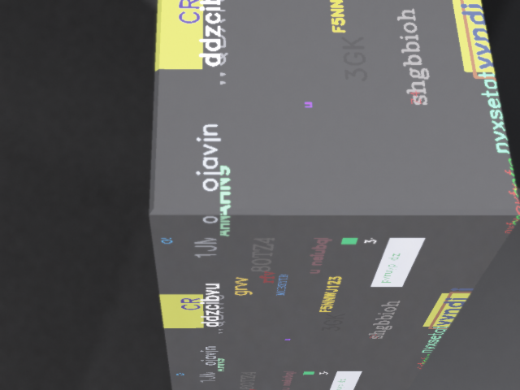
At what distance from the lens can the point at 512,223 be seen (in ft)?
0.487

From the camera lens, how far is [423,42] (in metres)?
0.162

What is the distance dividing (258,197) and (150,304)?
0.289m

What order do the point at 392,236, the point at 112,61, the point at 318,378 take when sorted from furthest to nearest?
1. the point at 112,61
2. the point at 318,378
3. the point at 392,236

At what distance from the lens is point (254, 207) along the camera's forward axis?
14.3 centimetres

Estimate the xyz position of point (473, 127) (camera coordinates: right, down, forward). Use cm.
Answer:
(3.7, -1.2, 15.3)

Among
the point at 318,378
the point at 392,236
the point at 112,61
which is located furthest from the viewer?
the point at 112,61

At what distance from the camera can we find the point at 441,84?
157mm

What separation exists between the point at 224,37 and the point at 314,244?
0.135 feet

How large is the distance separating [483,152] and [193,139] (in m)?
0.049

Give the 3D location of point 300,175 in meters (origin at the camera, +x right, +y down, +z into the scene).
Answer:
(0.007, -0.003, 0.146)

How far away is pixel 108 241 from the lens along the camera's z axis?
1.440 feet

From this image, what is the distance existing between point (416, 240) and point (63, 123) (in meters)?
0.348

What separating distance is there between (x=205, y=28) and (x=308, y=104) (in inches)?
0.97

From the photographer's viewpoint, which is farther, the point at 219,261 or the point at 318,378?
the point at 318,378

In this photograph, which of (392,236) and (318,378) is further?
(318,378)

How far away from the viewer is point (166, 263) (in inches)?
6.25

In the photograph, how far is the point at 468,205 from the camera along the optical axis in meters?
0.145

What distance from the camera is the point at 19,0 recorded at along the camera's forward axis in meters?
0.512

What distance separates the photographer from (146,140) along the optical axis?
46.9 centimetres

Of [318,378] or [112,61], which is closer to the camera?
[318,378]

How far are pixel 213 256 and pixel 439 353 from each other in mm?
286

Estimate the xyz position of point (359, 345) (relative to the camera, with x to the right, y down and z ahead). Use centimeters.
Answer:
(2.3, 3.4, 20.0)
